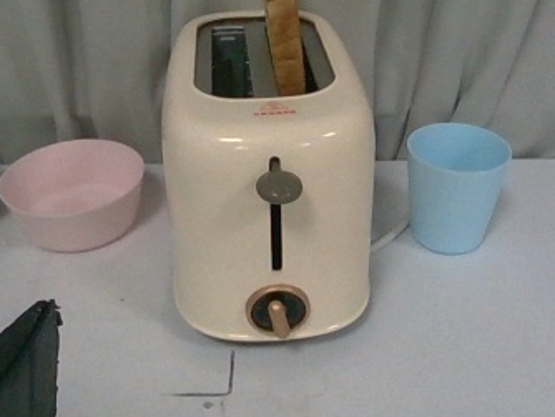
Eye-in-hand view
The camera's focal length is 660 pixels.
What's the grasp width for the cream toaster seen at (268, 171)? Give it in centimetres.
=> About 12 centimetres
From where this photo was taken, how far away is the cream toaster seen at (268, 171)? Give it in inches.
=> About 14 inches
